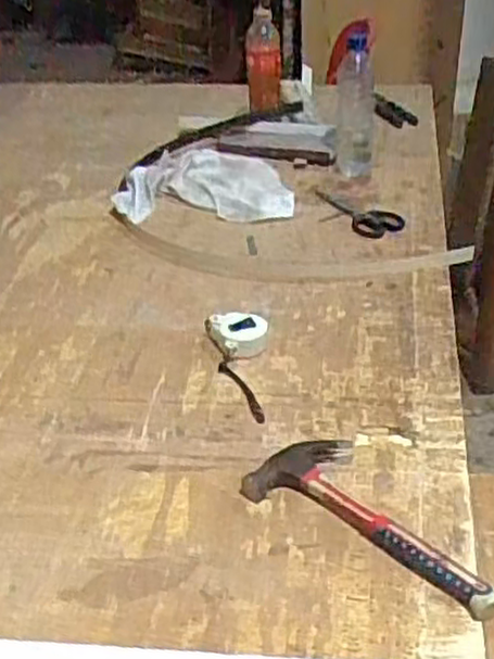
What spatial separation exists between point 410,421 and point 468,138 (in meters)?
1.425

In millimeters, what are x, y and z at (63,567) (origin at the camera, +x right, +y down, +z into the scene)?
(-177, 229, 751)

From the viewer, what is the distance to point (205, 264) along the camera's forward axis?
126.8 centimetres

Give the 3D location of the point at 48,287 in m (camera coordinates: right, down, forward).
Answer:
(-0.305, -0.062, 1.261)

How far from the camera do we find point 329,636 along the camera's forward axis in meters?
0.653

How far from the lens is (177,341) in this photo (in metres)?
1.070

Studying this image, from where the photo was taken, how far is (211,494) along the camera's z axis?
2.697 ft

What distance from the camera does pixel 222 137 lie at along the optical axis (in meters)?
1.674

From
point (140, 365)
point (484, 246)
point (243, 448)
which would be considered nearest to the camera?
point (243, 448)

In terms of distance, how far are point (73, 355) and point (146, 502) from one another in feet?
1.048

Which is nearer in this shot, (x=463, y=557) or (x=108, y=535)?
(x=463, y=557)

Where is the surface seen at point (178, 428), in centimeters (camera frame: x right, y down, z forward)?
(-7.9, 11.6, 92.1)

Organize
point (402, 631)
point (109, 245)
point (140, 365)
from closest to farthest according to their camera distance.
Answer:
point (402, 631), point (140, 365), point (109, 245)

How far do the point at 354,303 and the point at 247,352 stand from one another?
19.2 centimetres

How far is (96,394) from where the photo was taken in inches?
39.12

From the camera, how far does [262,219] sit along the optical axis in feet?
4.549

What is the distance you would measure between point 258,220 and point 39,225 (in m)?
0.393

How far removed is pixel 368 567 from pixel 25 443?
43.2 cm

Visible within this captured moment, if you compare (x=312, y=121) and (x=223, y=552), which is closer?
(x=223, y=552)

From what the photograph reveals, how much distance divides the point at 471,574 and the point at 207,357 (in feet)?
1.480

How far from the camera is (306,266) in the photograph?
123.2cm

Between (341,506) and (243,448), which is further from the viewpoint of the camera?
(243,448)

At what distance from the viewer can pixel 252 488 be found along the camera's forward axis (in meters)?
0.816
